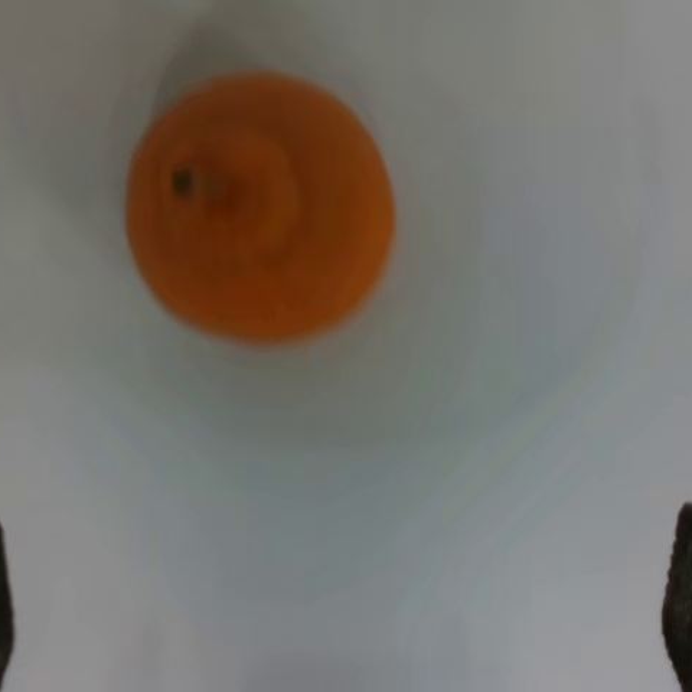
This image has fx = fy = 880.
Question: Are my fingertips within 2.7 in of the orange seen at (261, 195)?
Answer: No.

